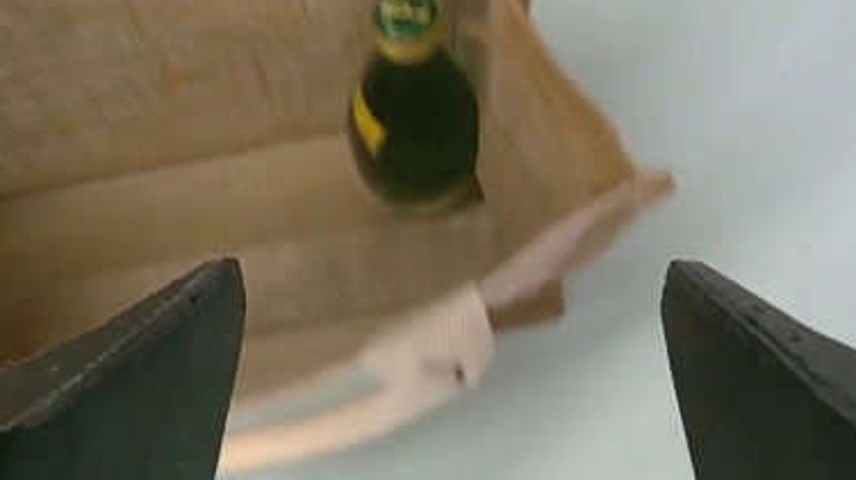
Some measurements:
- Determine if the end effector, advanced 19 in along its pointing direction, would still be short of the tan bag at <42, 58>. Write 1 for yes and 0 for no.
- 0
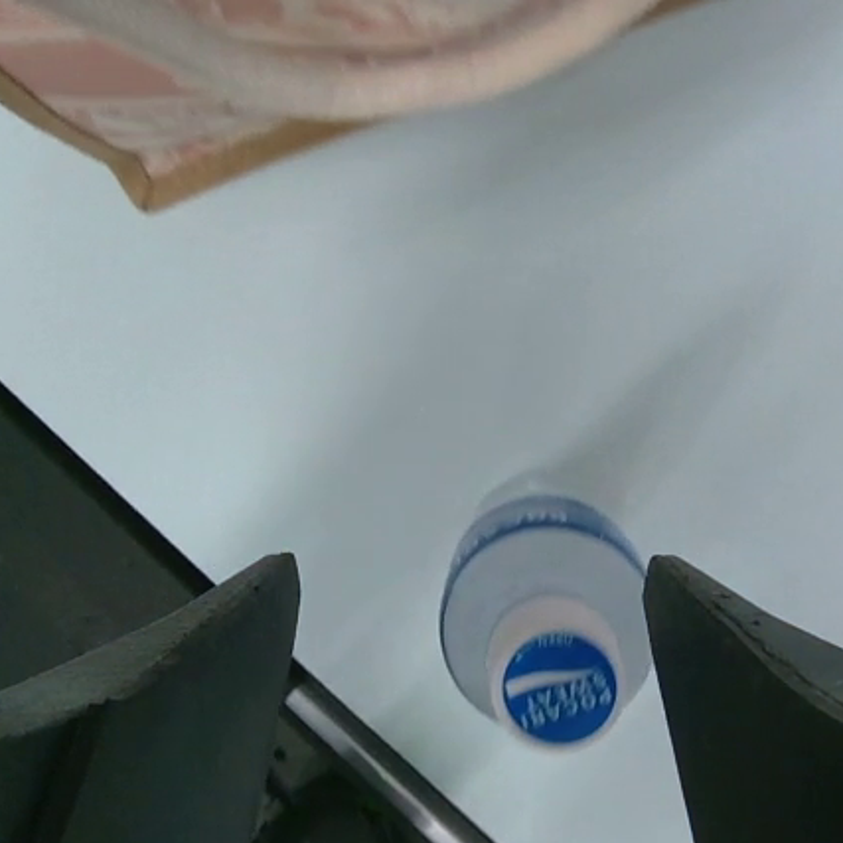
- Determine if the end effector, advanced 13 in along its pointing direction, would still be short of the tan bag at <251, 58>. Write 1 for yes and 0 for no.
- 0
